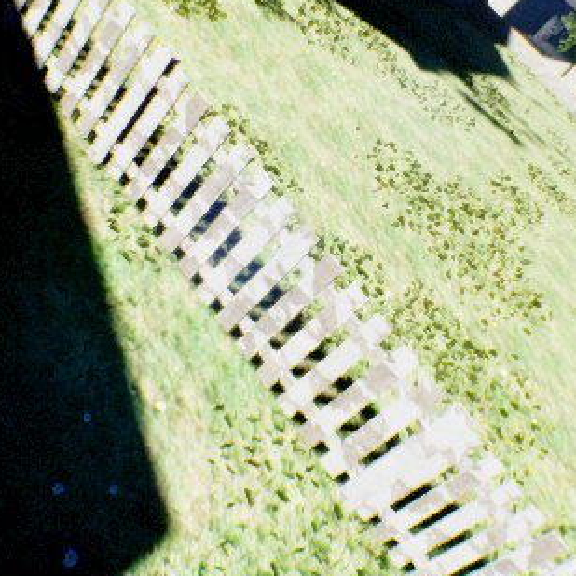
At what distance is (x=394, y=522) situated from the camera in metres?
4.72

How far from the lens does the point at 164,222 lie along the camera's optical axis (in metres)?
5.19

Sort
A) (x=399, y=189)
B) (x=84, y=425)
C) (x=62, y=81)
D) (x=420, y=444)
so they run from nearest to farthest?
(x=84, y=425), (x=420, y=444), (x=62, y=81), (x=399, y=189)

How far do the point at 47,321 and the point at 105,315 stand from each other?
412 millimetres

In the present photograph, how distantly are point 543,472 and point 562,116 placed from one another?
22.5 m

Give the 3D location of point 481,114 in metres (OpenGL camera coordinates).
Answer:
(5.38, 4.82, -15.57)

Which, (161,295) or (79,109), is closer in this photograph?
(161,295)

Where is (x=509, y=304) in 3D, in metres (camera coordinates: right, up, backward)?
(3.34, -0.21, -8.90)

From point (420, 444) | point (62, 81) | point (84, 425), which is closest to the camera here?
point (84, 425)

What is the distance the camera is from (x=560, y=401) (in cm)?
813

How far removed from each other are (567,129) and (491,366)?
65.2 ft

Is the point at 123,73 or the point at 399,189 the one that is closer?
the point at 123,73

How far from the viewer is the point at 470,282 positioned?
28.4 ft

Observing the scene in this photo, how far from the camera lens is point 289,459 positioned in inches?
188

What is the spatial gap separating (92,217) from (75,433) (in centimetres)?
181

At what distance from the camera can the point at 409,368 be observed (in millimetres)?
4263

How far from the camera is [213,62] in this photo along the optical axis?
25.7 feet

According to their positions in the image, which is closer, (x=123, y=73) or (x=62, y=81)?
(x=123, y=73)

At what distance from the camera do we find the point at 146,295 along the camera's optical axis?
4.91 m

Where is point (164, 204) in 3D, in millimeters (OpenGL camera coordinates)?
(-1025, 738, -5083)

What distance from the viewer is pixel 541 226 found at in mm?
12512

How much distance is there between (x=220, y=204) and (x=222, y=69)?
281 centimetres

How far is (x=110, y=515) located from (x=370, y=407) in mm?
2592
